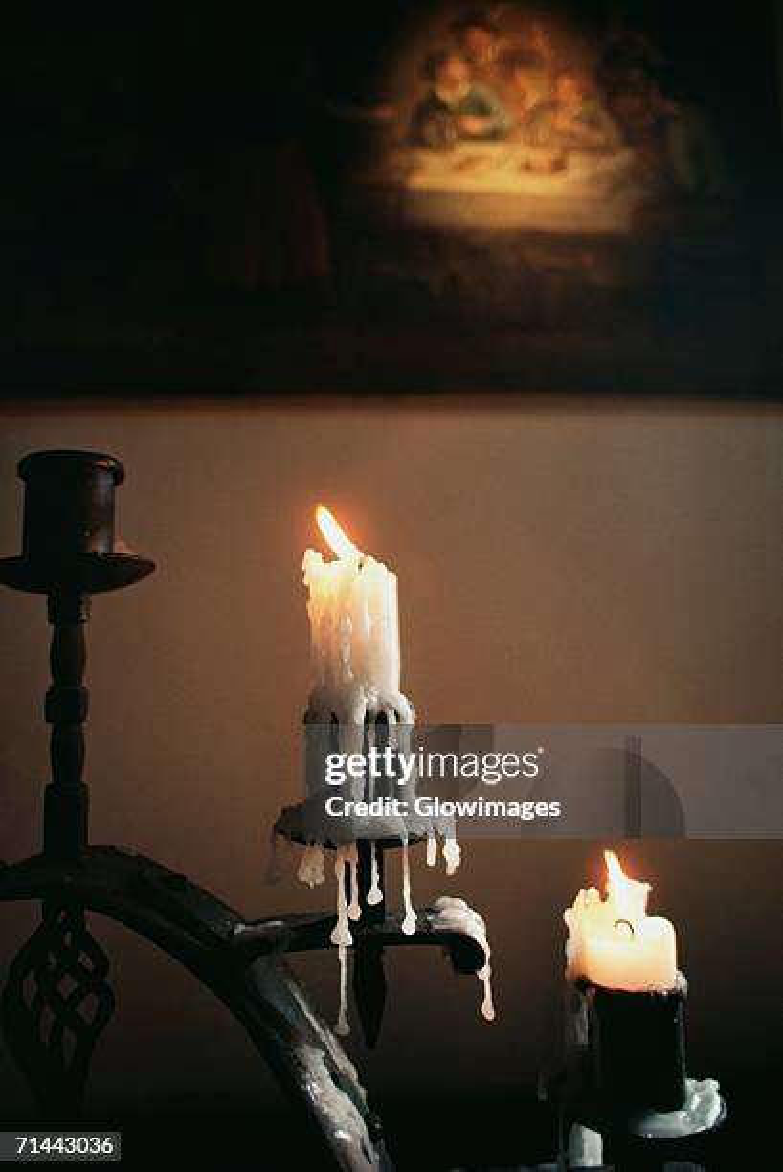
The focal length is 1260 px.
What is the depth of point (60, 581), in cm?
34.3
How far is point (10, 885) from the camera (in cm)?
31.4
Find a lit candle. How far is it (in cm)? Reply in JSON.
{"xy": [353, 632], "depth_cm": 31.3}
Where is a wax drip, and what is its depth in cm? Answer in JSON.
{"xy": [341, 902], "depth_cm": 30.4}
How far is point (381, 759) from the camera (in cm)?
30.3
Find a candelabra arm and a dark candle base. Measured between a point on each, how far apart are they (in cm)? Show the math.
Candelabra arm: pixel (362, 935), depth ~ 30.9 cm
Dark candle base: pixel (638, 1046), depth ~ 30.8 cm
Difference in the image plane ~ 7.3 cm
Depth difference = 30.9 - 30.8 = 0.1 cm
Distance = sqrt(difference in the image plane**2 + depth difference**2) = sqrt(7.3**2 + 0.1**2) = 7.3 cm
